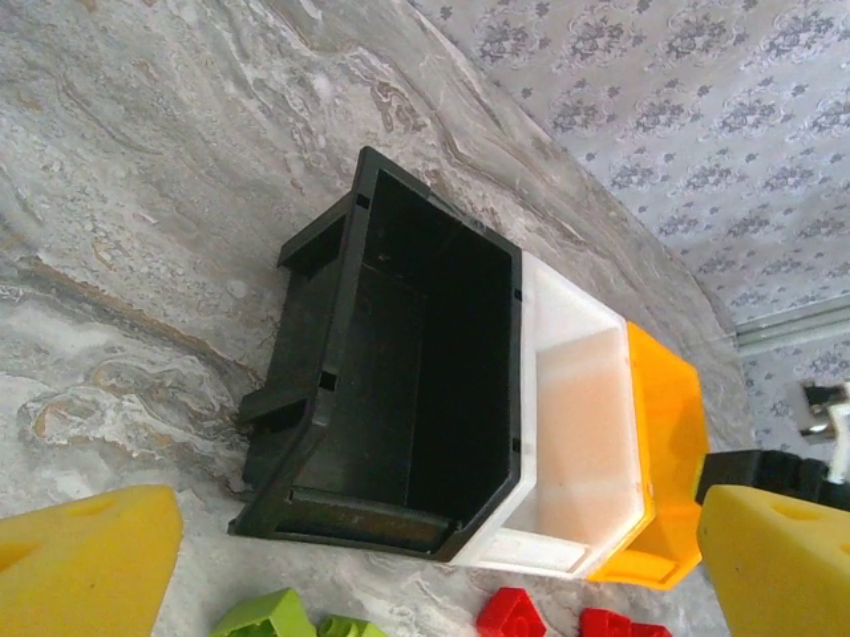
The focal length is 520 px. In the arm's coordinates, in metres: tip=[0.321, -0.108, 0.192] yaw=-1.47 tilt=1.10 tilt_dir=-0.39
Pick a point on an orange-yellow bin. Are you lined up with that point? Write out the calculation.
Orange-yellow bin: pixel (662, 554)
Where the gripper would land, going straight down: (144, 546)
Gap right in the image: about 0.363 m
Gap up in the image: about 0.006 m
Image right, in the arm's axes = (cos(yaw), sin(yaw)) = (cos(-1.47), sin(-1.47)) = (0.101, -0.995)
Image up, in the arm's axes = (-sin(yaw), cos(yaw)) = (0.995, 0.101)
Move = gap right * image right + gap up * image up = 0.363 * (0.101, -0.995) + 0.006 * (0.995, 0.101) = (0.043, -0.361) m
New position = tip + move = (0.321, -0.108) + (0.043, -0.361) = (0.364, -0.469) m
Length of the move = sqrt(0.043^2 + (-0.361)^2) = 0.364 m
Lined up (within 0.02 m)? 0.364 >= 0.02, so no
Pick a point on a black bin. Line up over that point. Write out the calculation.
Black bin: pixel (385, 412)
Where the gripper would land, going straight down: (144, 546)
Gap right in the image: about 0.116 m
Gap up in the image: about 0.080 m
Image right, in the arm's axes = (cos(yaw), sin(yaw)) = (cos(-1.47), sin(-1.47)) = (0.101, -0.995)
Image up, in the arm's axes = (-sin(yaw), cos(yaw)) = (0.995, 0.101)
Move = gap right * image right + gap up * image up = 0.116 * (0.101, -0.995) + 0.080 * (0.995, 0.101) = (0.091, -0.107) m
New position = tip + move = (0.321, -0.108) + (0.091, -0.107) = (0.412, -0.215) m
Length of the move = sqrt(0.091^2 + (-0.107)^2) = 0.140 m
Lined up to begin with (within 0.02 m)? 0.140 >= 0.02, so no
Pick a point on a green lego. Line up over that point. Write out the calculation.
Green lego: pixel (275, 613)
Where the gripper would land, going straight down: (144, 546)
Gap right in the image: about 0.045 m
Gap up in the image: about -0.024 m
Image right, in the arm's axes = (cos(yaw), sin(yaw)) = (cos(-1.47), sin(-1.47)) = (0.101, -0.995)
Image up, in the arm's axes = (-sin(yaw), cos(yaw)) = (0.995, 0.101)
Move = gap right * image right + gap up * image up = 0.045 * (0.101, -0.995) + (-0.024) * (0.995, 0.101) = (-0.019, -0.047) m
New position = tip + move = (0.321, -0.108) + (-0.019, -0.047) = (0.302, -0.155) m
Length of the move = sqrt((-0.019)^2 + (-0.047)^2) = 0.051 m
Lined up to begin with (within 0.02 m)? 0.051 >= 0.02, so no
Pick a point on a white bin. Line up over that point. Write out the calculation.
White bin: pixel (574, 507)
Where the gripper would land, going straight down: (144, 546)
Gap right in the image: about 0.264 m
Gap up in the image: about 0.035 m
Image right, in the arm's axes = (cos(yaw), sin(yaw)) = (cos(-1.47), sin(-1.47)) = (0.101, -0.995)
Image up, in the arm's axes = (-sin(yaw), cos(yaw)) = (0.995, 0.101)
Move = gap right * image right + gap up * image up = 0.264 * (0.101, -0.995) + 0.035 * (0.995, 0.101) = (0.061, -0.259) m
New position = tip + move = (0.321, -0.108) + (0.061, -0.259) = (0.382, -0.367) m
Length of the move = sqrt(0.061^2 + (-0.259)^2) = 0.266 m
Lined up to begin with (within 0.02 m)? 0.266 >= 0.02, so no
